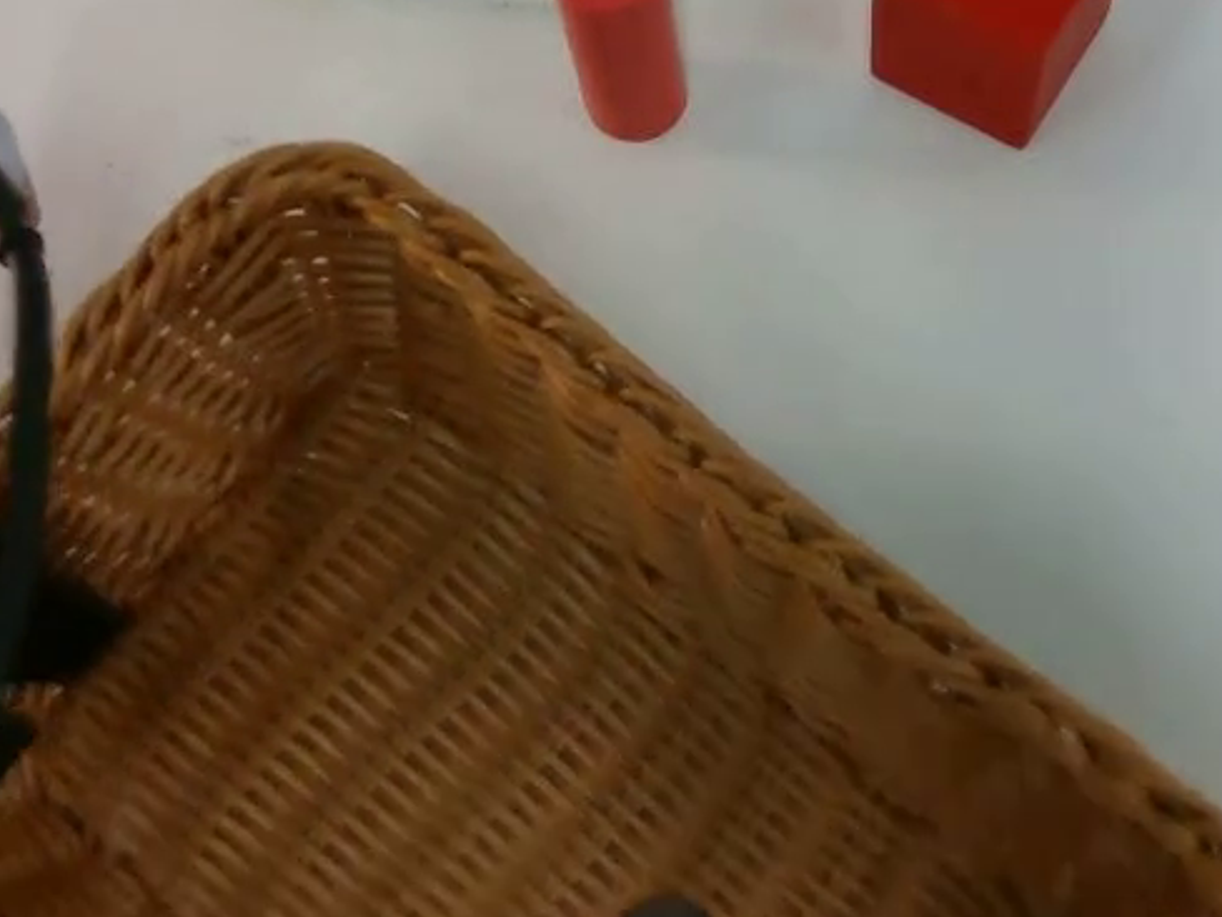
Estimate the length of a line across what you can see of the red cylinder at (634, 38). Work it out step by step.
Actual size ≈ 2.8 cm
Edges: (570, 49), (676, 32)
Apparent size = √((676 - 570)² + (49 - 32)²) = 107 px
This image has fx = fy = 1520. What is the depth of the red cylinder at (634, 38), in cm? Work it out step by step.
Distance = focal length · actual size / apparent size = 1520 · 2.8 / 107 = 39.8 cm
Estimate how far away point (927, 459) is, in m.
0.40
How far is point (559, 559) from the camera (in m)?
0.38
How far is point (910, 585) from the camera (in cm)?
31.5
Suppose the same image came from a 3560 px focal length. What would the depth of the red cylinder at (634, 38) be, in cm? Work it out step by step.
Distance = focal length · actual size / apparent size = 3560 · 2.8 / 107 = 93.2 cm
